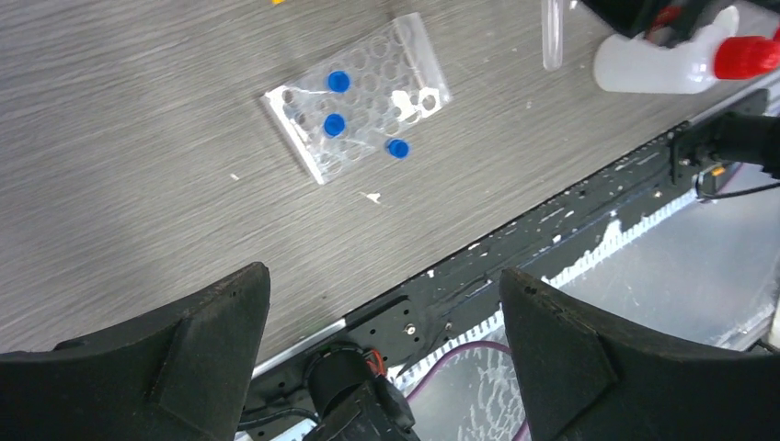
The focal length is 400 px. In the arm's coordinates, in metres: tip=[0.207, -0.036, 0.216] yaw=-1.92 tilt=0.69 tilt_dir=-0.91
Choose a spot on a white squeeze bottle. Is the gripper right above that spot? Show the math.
White squeeze bottle: pixel (637, 68)
Where the gripper would land: (287, 176)
Error right in the image ≈ 0.336 m
Error up in the image ≈ 0.091 m
Image right, in the arm's axes = (cos(yaw), sin(yaw)) = (cos(-1.92), sin(-1.92)) = (-0.342, -0.940)
Image up, in the arm's axes = (-sin(yaw), cos(yaw)) = (0.940, -0.342)
Move = error right · image right + error up · image up = 0.336 · (-0.342, -0.940) + 0.091 · (0.940, -0.342) = (-0.029, -0.347) m
New position = tip + move = (0.207, -0.036) + (-0.029, -0.347) = (0.178, -0.383) m
Length of the move = √((-0.029)² + (-0.347)²) = 0.348 m
Lined up (within 0.02 m)? 0.348 ≥ 0.02, so no
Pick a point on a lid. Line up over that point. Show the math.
Lid: pixel (749, 54)
Where the gripper would land: (287, 176)
Error right in the image ≈ 0.349 m
Error up in the image ≈ 0.095 m
Image right, in the arm's axes = (cos(yaw), sin(yaw)) = (cos(-1.92), sin(-1.92)) = (-0.342, -0.940)
Image up, in the arm's axes = (-sin(yaw), cos(yaw)) = (0.940, -0.342)
Move = error right · image right + error up · image up = 0.349 · (-0.342, -0.940) + 0.095 · (0.940, -0.342) = (-0.030, -0.361) m
New position = tip + move = (0.207, -0.036) + (-0.030, -0.361) = (0.177, -0.397) m
Length of the move = √((-0.030)² + (-0.361)²) = 0.362 m
Lined up to begin with (within 0.02 m)? 0.362 ≥ 0.02, so no
